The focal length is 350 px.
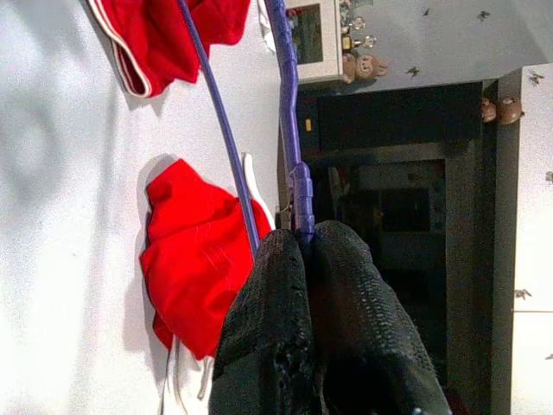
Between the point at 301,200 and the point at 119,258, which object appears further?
the point at 119,258

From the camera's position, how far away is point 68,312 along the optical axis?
7.94 inches

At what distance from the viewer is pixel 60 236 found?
0.651ft

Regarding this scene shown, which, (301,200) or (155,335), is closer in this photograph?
(301,200)

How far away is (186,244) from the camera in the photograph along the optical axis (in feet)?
0.960

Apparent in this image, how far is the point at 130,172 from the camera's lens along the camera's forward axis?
270 millimetres

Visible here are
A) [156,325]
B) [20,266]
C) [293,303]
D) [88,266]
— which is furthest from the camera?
[156,325]

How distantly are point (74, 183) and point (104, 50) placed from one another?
99 millimetres

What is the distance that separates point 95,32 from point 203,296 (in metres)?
0.205

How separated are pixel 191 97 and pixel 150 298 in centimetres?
22.1

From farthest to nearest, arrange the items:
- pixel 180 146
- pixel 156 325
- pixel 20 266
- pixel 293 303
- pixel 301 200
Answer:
pixel 180 146 > pixel 156 325 > pixel 20 266 > pixel 301 200 > pixel 293 303

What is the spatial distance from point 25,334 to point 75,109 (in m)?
0.129

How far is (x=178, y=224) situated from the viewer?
0.963 feet

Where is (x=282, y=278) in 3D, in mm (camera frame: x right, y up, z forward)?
(1, -14, 68)

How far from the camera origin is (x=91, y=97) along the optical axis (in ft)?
0.751

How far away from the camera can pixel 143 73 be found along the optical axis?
0.846 ft

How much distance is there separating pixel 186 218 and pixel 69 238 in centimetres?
10.5

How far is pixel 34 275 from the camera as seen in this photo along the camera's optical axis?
182 millimetres

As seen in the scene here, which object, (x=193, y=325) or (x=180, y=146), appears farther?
(x=180, y=146)

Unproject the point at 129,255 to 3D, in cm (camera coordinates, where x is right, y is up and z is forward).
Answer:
(-10.8, -3.8, 26.1)

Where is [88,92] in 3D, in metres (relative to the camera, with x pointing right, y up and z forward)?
(-0.121, 0.073, 0.227)

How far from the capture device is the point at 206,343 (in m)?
0.267

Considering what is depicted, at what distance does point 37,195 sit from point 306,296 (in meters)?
0.179
